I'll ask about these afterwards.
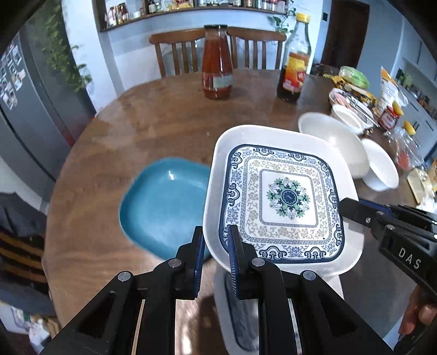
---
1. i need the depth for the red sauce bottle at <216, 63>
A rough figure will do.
The camera is 29 centimeters from the red sauce bottle at <216, 63>.
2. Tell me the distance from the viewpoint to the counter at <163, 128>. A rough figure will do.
Looks like 31 centimeters.
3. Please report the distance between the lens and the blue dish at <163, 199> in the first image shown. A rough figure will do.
Roughly 22 centimeters from the viewpoint.
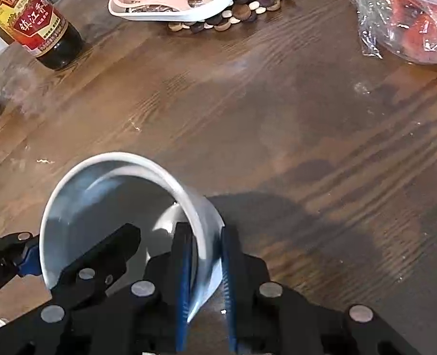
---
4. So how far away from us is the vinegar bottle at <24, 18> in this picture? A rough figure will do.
It's 24 centimeters away.
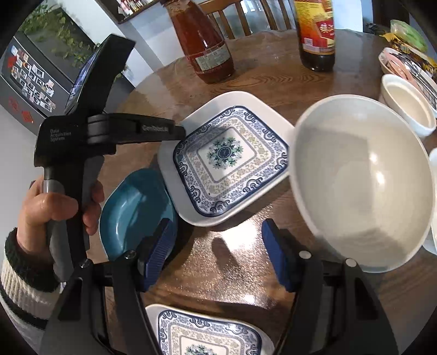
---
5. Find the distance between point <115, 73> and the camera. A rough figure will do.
Looks like 10 centimeters.
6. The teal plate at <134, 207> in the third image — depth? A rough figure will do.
Roughly 21 centimeters.
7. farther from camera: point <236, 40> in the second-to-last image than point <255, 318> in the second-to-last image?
Yes
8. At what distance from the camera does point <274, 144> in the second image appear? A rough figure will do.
Estimated at 19 centimeters.
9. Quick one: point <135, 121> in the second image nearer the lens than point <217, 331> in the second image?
No
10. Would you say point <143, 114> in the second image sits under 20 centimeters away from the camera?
No
